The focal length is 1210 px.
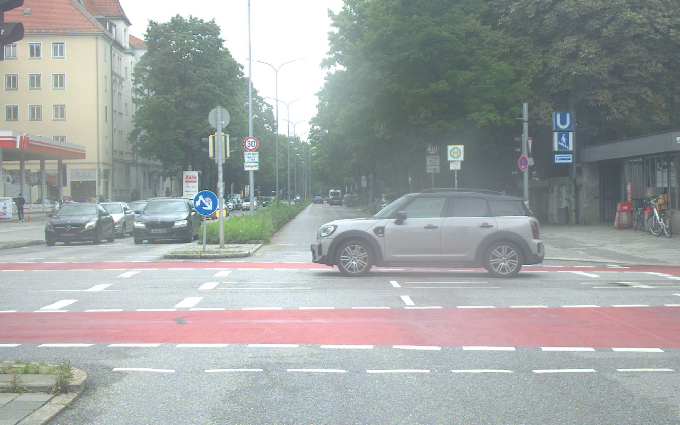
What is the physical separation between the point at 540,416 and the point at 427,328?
5.46 m

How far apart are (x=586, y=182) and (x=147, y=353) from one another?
38.2 metres

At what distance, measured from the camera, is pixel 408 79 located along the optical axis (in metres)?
46.6

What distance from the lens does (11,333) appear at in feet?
44.2

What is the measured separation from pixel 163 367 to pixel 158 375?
50 cm

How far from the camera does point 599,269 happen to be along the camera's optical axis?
24.7 m

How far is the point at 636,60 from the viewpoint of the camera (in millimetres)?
45500

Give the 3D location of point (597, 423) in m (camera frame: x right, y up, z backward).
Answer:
(1.76, -1.45, -8.22)

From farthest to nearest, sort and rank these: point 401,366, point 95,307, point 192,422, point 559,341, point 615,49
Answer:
point 615,49, point 95,307, point 559,341, point 401,366, point 192,422

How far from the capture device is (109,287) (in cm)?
2008

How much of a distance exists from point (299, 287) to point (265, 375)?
9.59 metres

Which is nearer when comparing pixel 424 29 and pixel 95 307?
pixel 95 307

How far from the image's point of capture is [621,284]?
20.4 metres

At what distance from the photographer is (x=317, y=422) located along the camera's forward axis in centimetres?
812

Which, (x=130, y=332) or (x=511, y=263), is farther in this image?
(x=511, y=263)

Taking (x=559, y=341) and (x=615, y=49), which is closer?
(x=559, y=341)

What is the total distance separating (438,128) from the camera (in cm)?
4743

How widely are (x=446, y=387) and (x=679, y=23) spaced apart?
38.6 meters

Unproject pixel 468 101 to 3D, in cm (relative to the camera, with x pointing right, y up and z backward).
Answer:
(580, 470, -5400)

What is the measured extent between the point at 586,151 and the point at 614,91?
8.50ft

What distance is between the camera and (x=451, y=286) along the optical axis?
19804 millimetres

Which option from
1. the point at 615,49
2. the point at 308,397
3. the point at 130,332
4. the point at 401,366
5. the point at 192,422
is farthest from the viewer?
the point at 615,49

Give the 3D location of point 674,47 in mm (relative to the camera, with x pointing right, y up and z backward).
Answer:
(12925, 6114, -46509)
